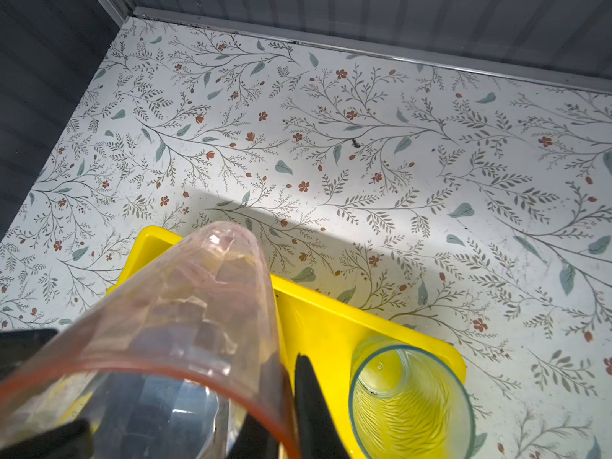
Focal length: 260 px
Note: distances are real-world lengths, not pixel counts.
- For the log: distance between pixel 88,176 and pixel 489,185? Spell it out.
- Sixty-five centimetres
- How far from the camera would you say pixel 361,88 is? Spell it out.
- Forty-two centimetres
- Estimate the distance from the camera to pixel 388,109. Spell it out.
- Forty centimetres
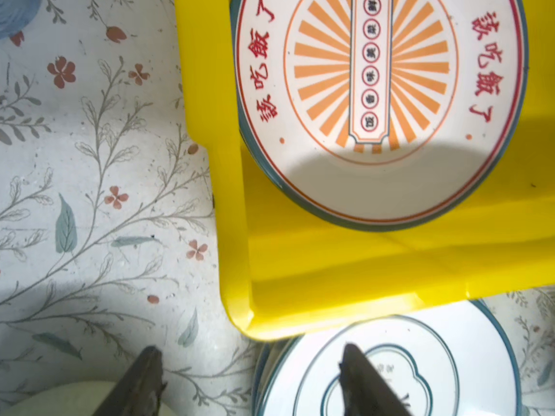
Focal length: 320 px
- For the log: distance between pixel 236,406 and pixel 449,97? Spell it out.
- Twenty-five centimetres
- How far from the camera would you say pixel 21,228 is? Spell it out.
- Nineteen centimetres
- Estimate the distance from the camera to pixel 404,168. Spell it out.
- Twenty-three centimetres
